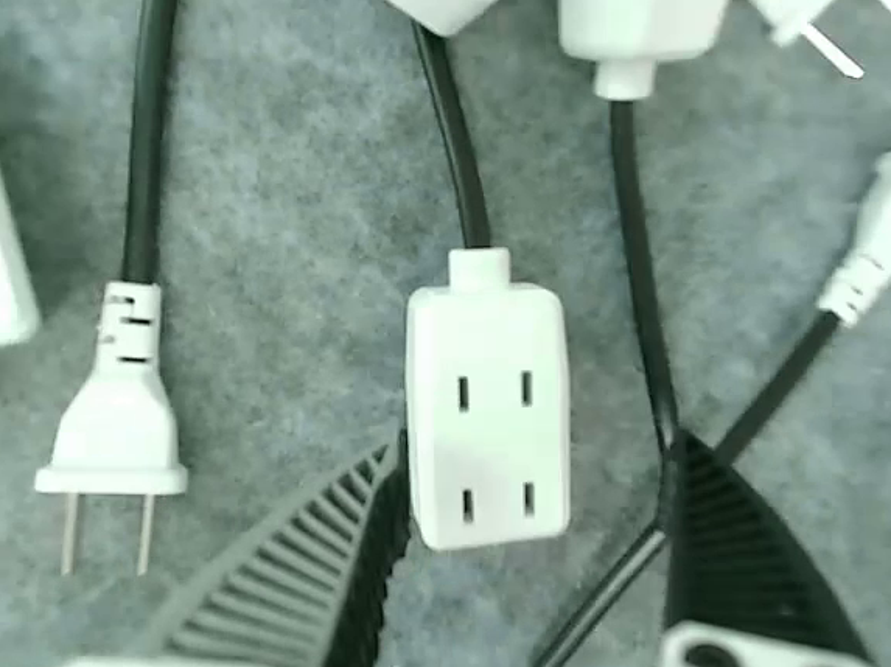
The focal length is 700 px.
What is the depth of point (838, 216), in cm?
16.4
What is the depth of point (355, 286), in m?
0.142
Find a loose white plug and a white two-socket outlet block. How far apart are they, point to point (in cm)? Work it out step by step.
Loose white plug: pixel (118, 434), depth ≈ 12.7 cm
White two-socket outlet block: pixel (487, 419), depth ≈ 13.3 cm
Gap across the image ≈ 6.6 cm
Depth gap = 13.3 - 12.7 = 0.6 cm
Total distance = √(gap across the image² + depth gap²) = √(6.6² + 0.6²) = 6.6 cm
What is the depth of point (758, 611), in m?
0.083
